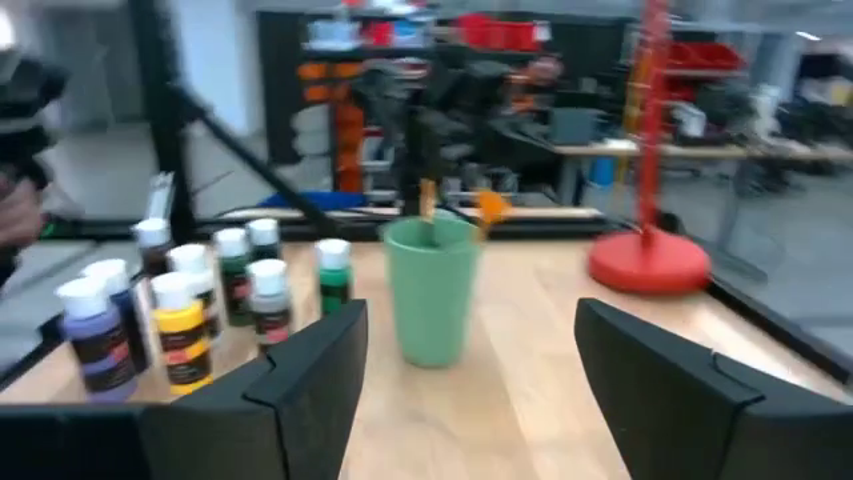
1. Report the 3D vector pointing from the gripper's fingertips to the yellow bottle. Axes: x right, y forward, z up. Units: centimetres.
(-20.3, 22.4, -3.7)
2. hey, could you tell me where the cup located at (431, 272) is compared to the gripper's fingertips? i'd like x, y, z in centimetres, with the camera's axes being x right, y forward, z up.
(-0.8, 23.8, -0.5)
